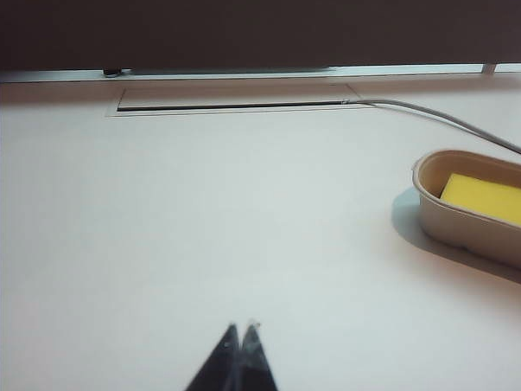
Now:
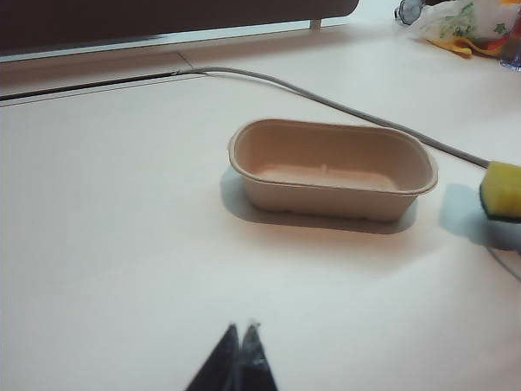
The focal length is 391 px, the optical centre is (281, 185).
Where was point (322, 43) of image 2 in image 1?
[496, 88]
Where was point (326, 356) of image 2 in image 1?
out of view
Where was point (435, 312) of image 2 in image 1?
out of view
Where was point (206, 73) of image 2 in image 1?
[374, 105]
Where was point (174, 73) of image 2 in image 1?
[342, 101]
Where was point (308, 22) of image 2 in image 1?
[481, 66]
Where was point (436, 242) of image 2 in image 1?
out of view
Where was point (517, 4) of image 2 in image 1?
out of view
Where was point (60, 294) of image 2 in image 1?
[243, 279]
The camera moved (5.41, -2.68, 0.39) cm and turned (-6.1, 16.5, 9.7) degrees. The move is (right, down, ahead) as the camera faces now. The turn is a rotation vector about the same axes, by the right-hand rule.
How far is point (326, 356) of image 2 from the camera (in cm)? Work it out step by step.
Match in image 1: out of view, so can't triangulate
Estimated depth ~ 25.6 cm
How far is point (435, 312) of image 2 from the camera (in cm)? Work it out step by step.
Match in image 1: out of view, so can't triangulate
Estimated depth ~ 28.9 cm
